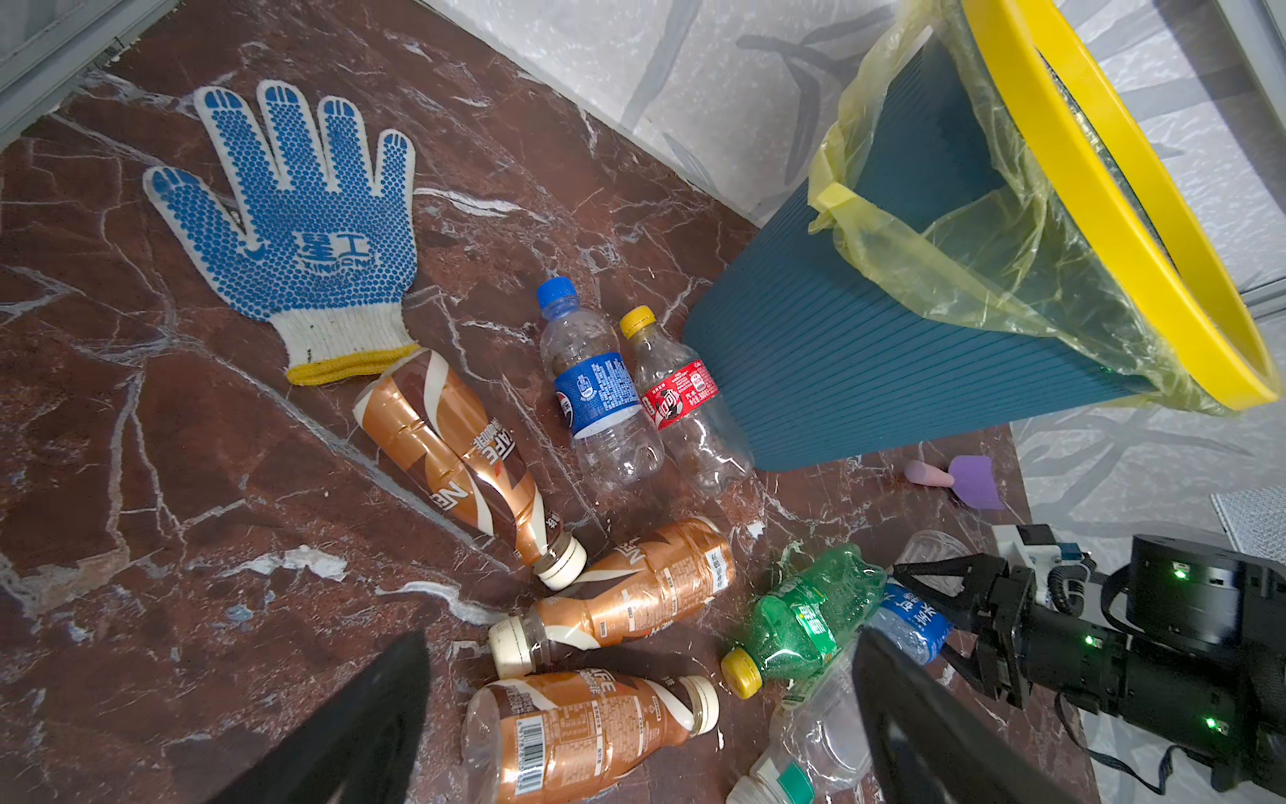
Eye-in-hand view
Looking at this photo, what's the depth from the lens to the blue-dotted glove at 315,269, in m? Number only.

0.300

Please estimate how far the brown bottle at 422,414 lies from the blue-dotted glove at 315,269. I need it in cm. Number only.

14.0

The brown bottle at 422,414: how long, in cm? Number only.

16.3

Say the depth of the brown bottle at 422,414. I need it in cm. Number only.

24.9

